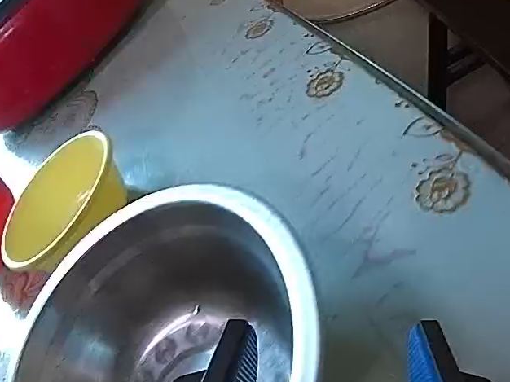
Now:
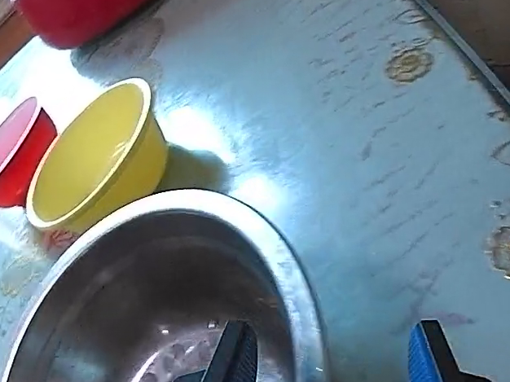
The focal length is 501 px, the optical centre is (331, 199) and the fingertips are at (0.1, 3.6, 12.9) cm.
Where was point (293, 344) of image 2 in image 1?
[277, 299]
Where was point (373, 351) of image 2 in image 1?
[340, 294]
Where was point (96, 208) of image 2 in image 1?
[72, 241]
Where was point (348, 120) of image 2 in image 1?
[281, 134]
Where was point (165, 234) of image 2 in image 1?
[148, 233]
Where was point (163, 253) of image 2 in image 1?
[146, 253]
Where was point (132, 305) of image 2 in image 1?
[120, 309]
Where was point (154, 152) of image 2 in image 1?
[114, 193]
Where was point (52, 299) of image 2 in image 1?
[44, 318]
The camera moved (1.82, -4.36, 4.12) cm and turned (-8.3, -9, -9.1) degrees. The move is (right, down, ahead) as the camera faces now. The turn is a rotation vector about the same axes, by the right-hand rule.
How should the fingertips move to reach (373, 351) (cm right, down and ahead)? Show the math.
In image 1: (340, 294)
Lens distortion: small
Corrected for the turn = (340, 294) rotated by (8.3, 9, 9.1) degrees = (409, 228)
Parallax in y = 228 - 351 = -123 px
Pixels from centre = 228 - 199 = 29 px
Depth = (focal length · move down - pixels from centre · move ahead) / parallax = (501 · (-4.36) - 29 · 4.12) / (-123) = (-2184.36 - 119.48) / (-123) = -2303.84 / (-123) = 18.7 cm
Right of the camera ≈ 1.6 cm
Down from the camera ≈ 5.9 cm
From the fingertips = (right, down, depth) - fingertips = (1.6, 5.9, 18.7) - (0.1, 3.6, 12.9) = (1.5, 2.3, 5.8) cm
Between the fingers? no
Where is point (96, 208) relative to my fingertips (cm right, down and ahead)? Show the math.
In image 1: (72, 241)
Lens distortion: large, but it mostly cancels out here
Corrected for the turn = (72, 241) rotated by (8.3, 9, 9.1) degrees = (166, 135)
Parallax in y = 135 - 208 = -73 px
Pixels from centre = 135 - 199 = -64 px
Depth = (focal length · move down - pixels from centre · move ahead) / parallax = (501 · (-4.36) - (-64) · 4.12) / (-73) = (-2184.36 - (-263.68)) / (-73) = -1920.68 / (-73) = 26.3 cm
Right of the camera ≈ -13.4 cm
Down from the camera ≈ 0.5 cm
From the fingertips = (right, down, depth) - fingertips = (-13.4, 0.5, 26.3) - (0.1, 3.6, 12.9) = (-13.5, -3.1, 13.4) cm
Between the fingers? no
